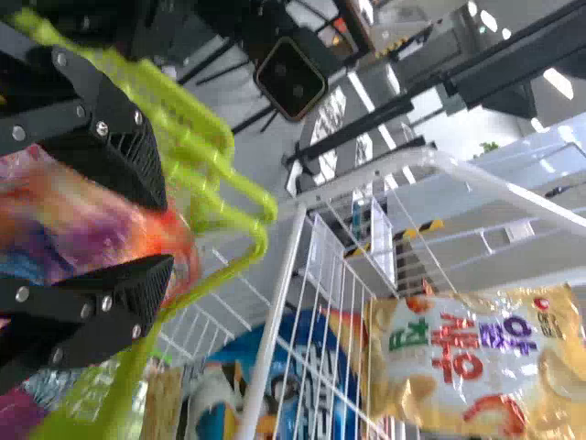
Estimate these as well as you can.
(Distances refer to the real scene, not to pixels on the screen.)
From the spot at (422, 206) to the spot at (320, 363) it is 88in.
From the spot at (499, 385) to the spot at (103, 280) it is 15in.
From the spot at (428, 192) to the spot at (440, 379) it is 87in.
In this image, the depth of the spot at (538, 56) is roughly 71in.
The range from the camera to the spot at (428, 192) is 95in.
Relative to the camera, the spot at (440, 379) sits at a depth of 14in.
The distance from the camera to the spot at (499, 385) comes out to 14in.
